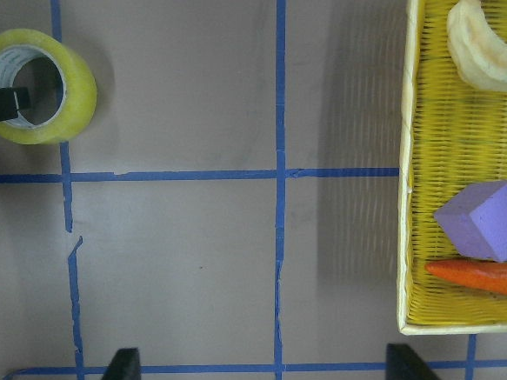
How do I reposition the tool tip sideways and up or down so it's aimed at the yellow tray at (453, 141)?
(1) right 23.2 cm and up 10.4 cm
(2) left 23.2 cm and down 10.4 cm
(3) right 23.2 cm and down 10.4 cm
(4) left 23.2 cm and up 10.4 cm
Answer:
1
What advance is still needed to bring the fingertips level with the yellow tray?
(1) 29.9 cm
(2) 61.5 cm
Answer:
1
Hey, is the tape within 20 cm of your fingertips right now?
(1) Yes
(2) No
Answer:
2
